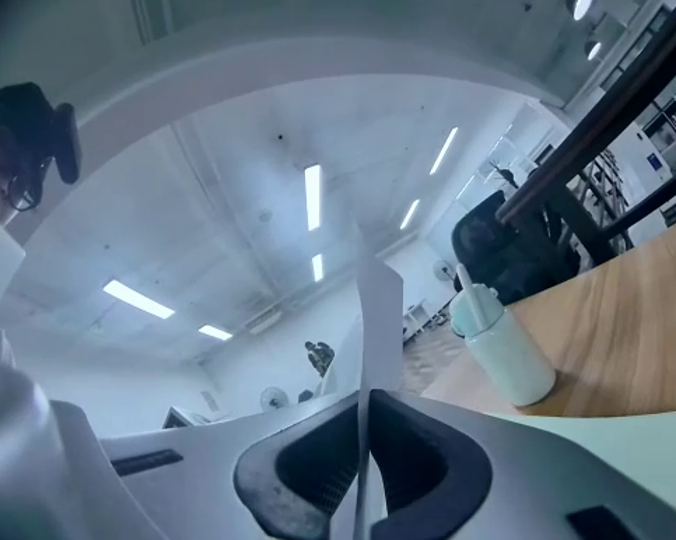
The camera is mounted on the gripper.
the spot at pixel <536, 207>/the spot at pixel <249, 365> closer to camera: The spot at pixel <536, 207>
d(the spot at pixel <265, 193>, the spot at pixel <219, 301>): 240 cm
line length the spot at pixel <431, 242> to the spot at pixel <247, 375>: 604 cm
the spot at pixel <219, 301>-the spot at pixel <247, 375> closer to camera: The spot at pixel <219, 301>
